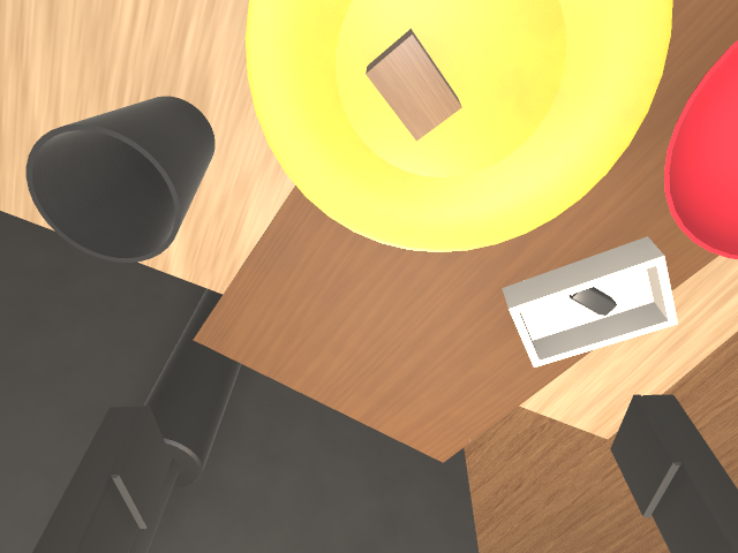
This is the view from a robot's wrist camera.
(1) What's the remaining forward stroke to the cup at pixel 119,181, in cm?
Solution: That'd be 23.2cm.
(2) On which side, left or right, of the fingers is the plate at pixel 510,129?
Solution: Easy: right.
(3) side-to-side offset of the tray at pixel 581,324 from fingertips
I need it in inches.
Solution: It's 7.1in right.
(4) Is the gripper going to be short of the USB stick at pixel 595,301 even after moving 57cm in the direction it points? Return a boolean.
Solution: false
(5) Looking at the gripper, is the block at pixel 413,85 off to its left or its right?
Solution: For the block at pixel 413,85, it's right.
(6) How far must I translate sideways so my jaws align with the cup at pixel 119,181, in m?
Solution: Maybe 0.166m left.
